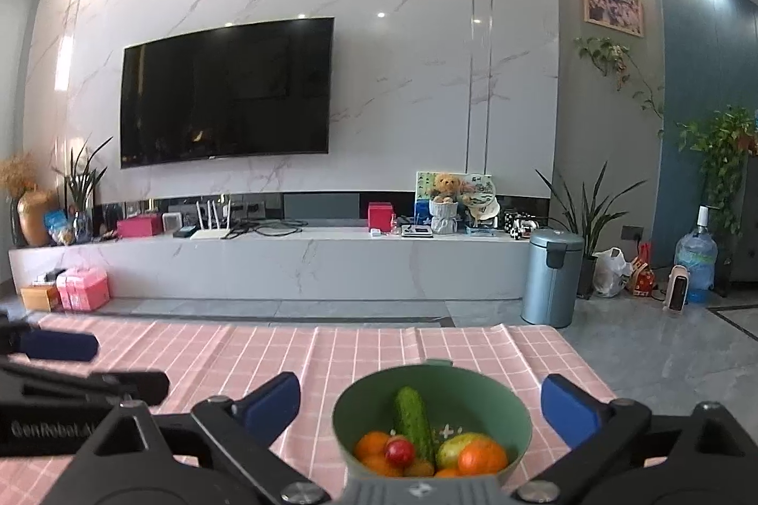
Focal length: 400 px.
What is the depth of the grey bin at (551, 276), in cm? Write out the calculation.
Physical size ≈ 22.6 cm
Edges: (526, 273), (579, 279)
Size in pixels = √((579 - 526)² + (279 - 273)²) = 53 px
Distance from the camera = focal length × physical size / size in pixels = 400 × 22.6 / 53 = 170.6 cm
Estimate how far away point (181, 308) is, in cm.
165.3
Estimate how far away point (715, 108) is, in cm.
194.7
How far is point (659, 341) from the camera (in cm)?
153.1
